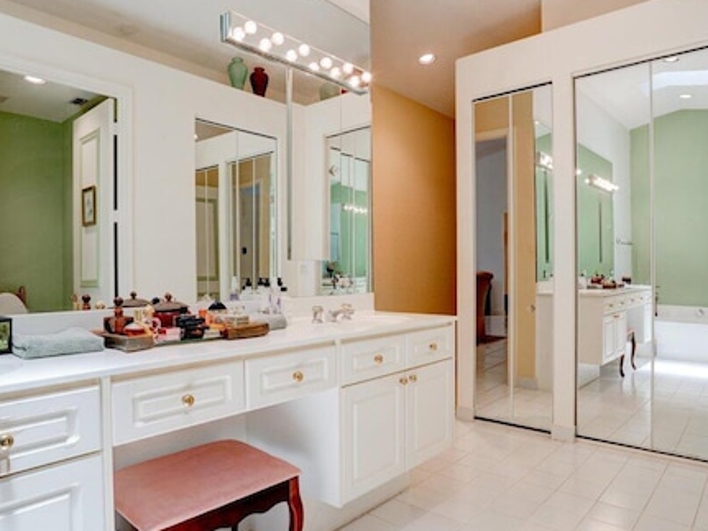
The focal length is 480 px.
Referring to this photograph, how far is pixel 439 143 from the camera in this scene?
548 centimetres

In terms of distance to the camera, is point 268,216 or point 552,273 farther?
point 552,273

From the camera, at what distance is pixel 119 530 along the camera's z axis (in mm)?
1523

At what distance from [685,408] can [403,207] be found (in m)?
2.87

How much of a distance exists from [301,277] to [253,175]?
22.6 inches

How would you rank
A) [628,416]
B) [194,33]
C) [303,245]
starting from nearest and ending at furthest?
[194,33] < [303,245] < [628,416]

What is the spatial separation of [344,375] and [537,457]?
5.72ft

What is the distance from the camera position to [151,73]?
6.26 ft

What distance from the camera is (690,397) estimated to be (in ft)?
9.44

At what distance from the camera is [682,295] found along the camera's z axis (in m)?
2.89

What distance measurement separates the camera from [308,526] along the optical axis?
2.04m

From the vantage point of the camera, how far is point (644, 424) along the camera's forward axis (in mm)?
3019

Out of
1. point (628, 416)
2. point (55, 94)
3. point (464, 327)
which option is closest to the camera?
point (55, 94)

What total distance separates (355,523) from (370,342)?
89cm

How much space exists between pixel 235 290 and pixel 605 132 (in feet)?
8.46

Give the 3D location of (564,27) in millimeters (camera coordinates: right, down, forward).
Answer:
(1491, -1687, 3389)

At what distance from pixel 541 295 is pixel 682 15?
1.85 meters

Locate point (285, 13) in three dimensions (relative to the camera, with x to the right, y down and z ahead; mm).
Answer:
(-338, -1236, 2383)

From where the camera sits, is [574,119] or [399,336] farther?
[574,119]

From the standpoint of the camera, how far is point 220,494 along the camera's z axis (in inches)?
60.3

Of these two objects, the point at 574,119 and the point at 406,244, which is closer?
the point at 574,119

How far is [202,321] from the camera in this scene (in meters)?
1.74

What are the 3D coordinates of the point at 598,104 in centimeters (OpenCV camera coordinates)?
(162, -106, 315)
